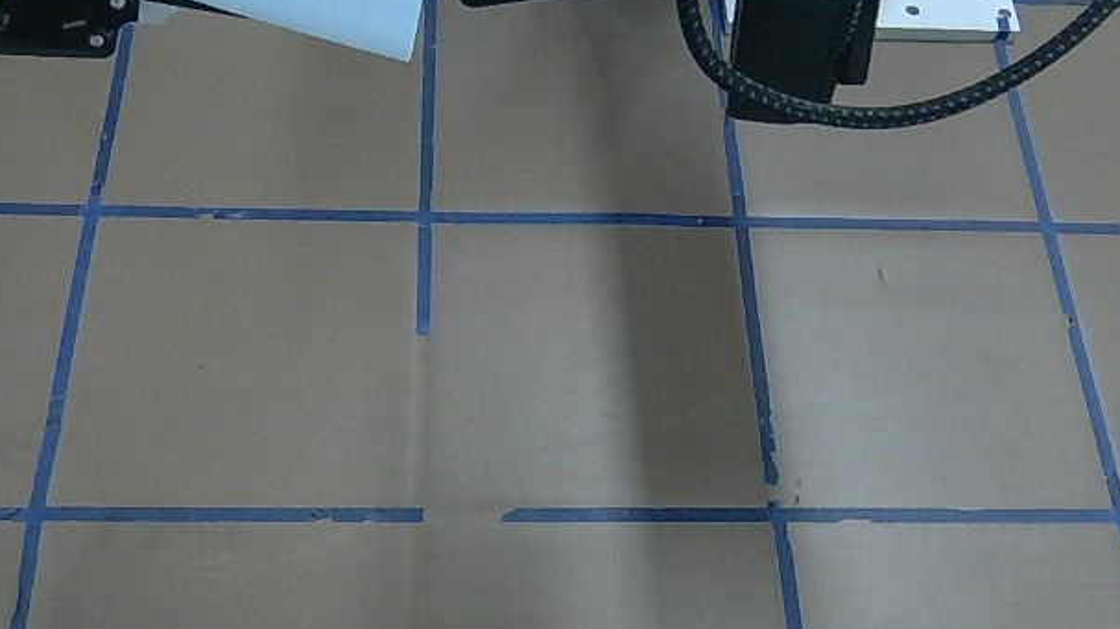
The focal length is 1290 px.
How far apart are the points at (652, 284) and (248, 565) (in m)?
0.350
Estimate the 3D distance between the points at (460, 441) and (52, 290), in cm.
31.8
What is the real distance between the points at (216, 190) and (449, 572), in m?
0.351
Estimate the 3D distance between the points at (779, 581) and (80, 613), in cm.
44.7
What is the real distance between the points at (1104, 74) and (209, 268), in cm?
74.6
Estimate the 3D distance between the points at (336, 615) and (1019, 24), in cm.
74.9
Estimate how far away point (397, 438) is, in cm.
87.6
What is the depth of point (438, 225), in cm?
96.3
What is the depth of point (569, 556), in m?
0.839
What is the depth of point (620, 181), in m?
0.993
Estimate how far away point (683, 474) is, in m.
0.874
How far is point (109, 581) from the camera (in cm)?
82.7
